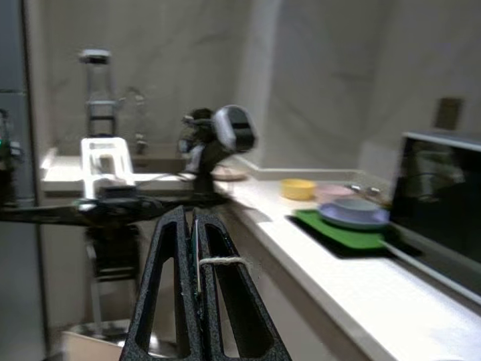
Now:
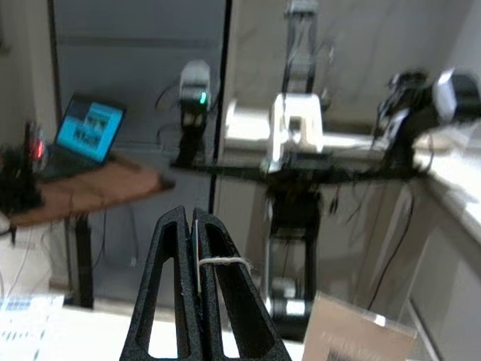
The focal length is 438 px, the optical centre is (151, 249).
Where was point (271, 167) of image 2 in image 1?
[84, 206]
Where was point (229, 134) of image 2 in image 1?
[45, 179]
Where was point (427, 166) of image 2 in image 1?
[228, 193]
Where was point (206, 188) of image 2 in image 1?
[30, 237]
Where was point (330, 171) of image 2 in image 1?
[139, 202]
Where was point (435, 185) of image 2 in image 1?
[235, 209]
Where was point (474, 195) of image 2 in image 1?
[268, 214]
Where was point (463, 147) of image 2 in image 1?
[256, 175]
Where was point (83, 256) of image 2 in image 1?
out of view
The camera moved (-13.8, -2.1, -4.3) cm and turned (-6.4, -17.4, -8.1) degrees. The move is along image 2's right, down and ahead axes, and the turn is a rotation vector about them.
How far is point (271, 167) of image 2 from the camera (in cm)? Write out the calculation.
In image 1: (84, 206)
Lens distortion: small
Corrected for the turn = (84, 206) rotated by (6.4, 17.4, 8.1) degrees = (228, 156)
Shift in x = 228 − 271 = -43 px
Pixels from centre = 228 − 151 = 77 px
Depth = (focal length × move right − pixels from centre × move ahead) ÷ shift = (438 × (-13.8) − 77 × (-4.3)) ÷ (-43) = (-6044.4 − (-331.1)) ÷ (-43) = -5713.3 ÷ (-43) = 132.9 cm
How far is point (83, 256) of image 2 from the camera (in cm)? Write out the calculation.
In image 1: out of view, so can't triangulate
Depth ≈ 161.9 cm
